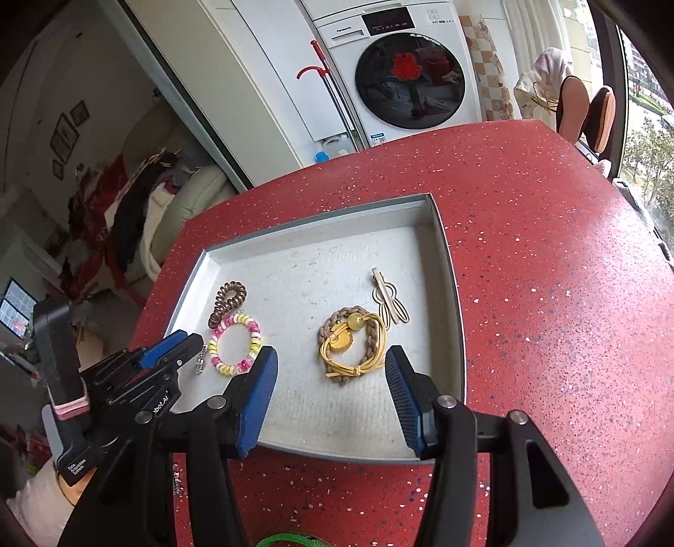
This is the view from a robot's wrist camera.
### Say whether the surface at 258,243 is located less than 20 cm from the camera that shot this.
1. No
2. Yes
1

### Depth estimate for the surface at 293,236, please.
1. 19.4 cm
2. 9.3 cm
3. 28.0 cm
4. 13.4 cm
3

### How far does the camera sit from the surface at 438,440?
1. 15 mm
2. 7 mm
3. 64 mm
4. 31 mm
3

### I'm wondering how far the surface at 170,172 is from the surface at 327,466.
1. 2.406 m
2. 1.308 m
2

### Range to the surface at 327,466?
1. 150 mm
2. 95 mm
1

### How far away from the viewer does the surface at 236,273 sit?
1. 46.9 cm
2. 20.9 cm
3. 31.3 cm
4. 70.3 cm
3

